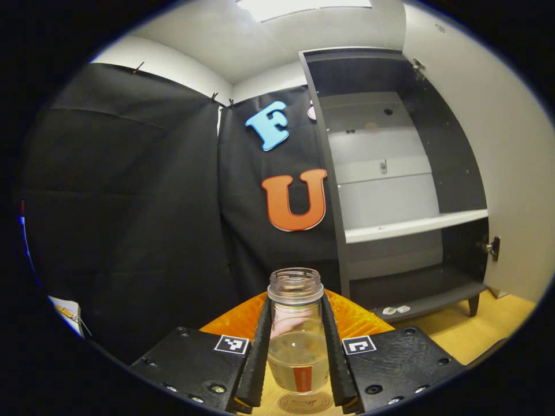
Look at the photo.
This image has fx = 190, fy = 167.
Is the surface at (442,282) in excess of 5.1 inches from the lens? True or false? true
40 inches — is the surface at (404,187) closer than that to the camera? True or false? true
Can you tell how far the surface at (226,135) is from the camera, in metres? 0.975 metres
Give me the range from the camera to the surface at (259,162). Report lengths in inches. 36.0 inches
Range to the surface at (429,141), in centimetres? 41.5 centimetres
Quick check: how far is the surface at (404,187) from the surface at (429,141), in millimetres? 205 millimetres
